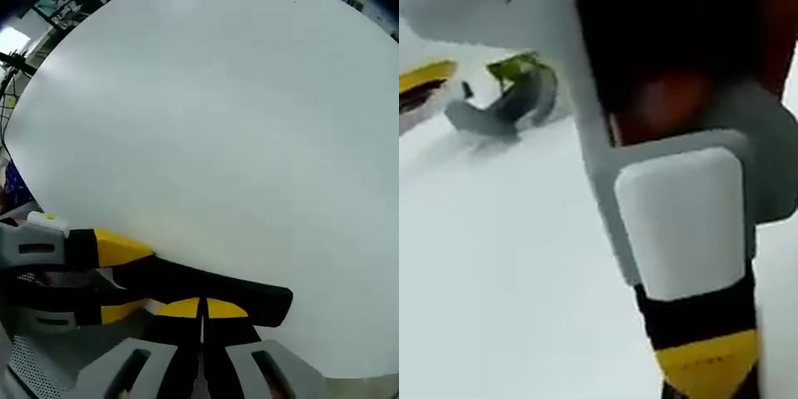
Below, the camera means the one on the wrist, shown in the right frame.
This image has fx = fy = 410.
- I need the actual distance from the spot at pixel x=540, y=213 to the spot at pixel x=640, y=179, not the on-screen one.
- roughly 11.0 inches
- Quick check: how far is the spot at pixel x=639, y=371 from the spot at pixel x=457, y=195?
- roughly 13.1 inches
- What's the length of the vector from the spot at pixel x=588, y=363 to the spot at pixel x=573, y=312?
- roughly 1.5 inches
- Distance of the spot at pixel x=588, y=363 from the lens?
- roughly 7.2 inches
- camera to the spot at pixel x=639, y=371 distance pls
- roughly 6.7 inches
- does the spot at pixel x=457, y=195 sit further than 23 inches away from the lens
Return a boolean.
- false
